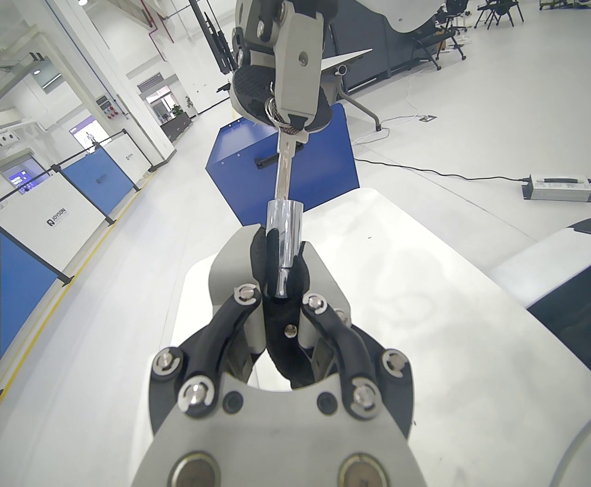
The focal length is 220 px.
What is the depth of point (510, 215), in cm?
104.2
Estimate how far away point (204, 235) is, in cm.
210.8
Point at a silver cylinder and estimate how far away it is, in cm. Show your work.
Position in the image: (284, 213)
Edges: (279, 297), (286, 199)
Size in the image = √((286 − 279)² + (297 − 199)²) = 98 px
Physical size ≈ 4.8 cm
Depth = focal length × physical size ÷ size in the image = 220 × 4.8 ÷ 98 = 10.8 cm
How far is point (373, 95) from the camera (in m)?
3.160
